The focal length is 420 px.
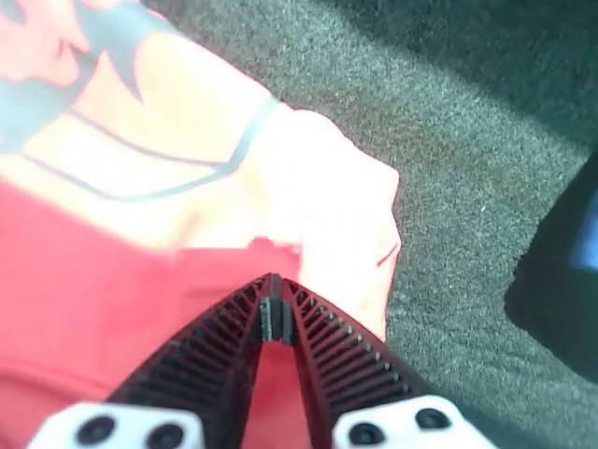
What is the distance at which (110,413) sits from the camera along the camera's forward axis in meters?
0.074

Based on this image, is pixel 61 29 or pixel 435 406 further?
pixel 61 29

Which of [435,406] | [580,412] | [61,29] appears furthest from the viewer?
[580,412]

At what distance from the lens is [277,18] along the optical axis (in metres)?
0.147

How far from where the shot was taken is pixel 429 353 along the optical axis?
0.175 metres

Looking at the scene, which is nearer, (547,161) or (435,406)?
(435,406)

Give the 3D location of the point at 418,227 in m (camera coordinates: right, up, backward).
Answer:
(0.042, -0.001, -0.164)

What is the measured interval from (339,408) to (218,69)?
117 millimetres

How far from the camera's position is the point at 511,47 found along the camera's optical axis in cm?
15.3

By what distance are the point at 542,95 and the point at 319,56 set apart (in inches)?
3.31

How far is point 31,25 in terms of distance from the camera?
0.462ft

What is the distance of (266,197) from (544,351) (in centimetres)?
13.3

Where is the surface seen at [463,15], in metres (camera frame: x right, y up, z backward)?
(0.054, 0.074, -0.150)

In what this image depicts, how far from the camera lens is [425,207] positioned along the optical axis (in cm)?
16.2

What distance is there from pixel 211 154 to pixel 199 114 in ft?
0.048

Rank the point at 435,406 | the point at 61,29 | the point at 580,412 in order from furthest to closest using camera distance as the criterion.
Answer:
the point at 580,412, the point at 61,29, the point at 435,406

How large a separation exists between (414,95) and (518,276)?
0.083 meters

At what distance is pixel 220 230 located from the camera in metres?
0.152

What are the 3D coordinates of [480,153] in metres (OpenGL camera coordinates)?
(0.064, 0.027, -0.160)

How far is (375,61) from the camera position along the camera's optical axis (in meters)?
0.151

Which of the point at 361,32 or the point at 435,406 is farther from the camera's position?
the point at 361,32

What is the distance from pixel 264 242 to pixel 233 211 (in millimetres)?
16

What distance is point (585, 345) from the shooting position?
179 mm
